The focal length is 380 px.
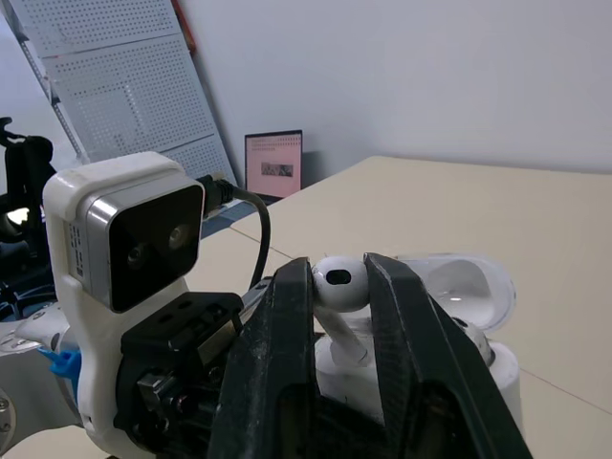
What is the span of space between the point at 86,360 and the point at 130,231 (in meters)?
0.051

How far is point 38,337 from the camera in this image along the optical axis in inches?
6.07

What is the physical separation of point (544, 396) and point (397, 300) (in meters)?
0.257

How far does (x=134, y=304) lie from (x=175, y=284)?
26 millimetres

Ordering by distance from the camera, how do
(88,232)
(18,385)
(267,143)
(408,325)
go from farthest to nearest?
1. (267,143)
2. (18,385)
3. (88,232)
4. (408,325)

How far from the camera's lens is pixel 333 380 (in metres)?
0.109

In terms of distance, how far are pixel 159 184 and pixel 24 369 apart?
0.110 m

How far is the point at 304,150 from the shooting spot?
109.6 cm

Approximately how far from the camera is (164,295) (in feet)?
0.476

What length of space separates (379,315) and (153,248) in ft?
0.257

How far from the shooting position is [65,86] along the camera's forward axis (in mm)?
1123

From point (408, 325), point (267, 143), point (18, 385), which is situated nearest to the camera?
point (408, 325)

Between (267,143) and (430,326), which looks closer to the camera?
(430,326)

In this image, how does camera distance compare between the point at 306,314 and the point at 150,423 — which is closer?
the point at 306,314

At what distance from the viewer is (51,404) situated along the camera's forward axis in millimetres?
166

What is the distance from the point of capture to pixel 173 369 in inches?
4.62

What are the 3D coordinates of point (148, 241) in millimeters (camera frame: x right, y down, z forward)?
(-51, 3, 119)

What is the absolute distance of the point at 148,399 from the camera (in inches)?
4.66

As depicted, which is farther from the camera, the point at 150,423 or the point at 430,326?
the point at 150,423

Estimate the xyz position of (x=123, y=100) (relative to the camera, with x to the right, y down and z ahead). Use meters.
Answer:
(-0.609, -0.432, 1.217)

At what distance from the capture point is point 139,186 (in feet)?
0.382

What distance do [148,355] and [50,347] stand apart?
0.057 metres

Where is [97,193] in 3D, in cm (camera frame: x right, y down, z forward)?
(-6.2, -1.1, 10.8)
